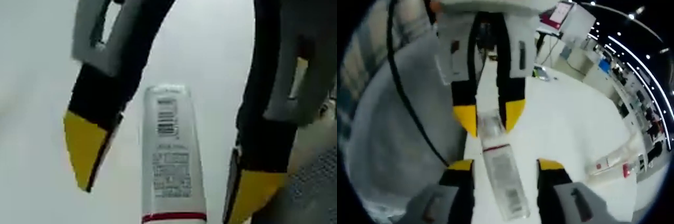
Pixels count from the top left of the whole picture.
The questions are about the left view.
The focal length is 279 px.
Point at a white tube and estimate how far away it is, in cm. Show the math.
Position in the image: (171, 157)
Edge pixels: (142, 200), (204, 197)
Size in pixels = sqrt((204 - 142)^2 + (200 - 197)^2) = 62 px
True size ≈ 2.6 cm
Distance from the camera = focal length * true size / size in pixels = 279 * 2.6 / 62 = 11.7 cm
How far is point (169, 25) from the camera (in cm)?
35.6
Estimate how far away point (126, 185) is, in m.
0.248
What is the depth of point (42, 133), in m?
0.290
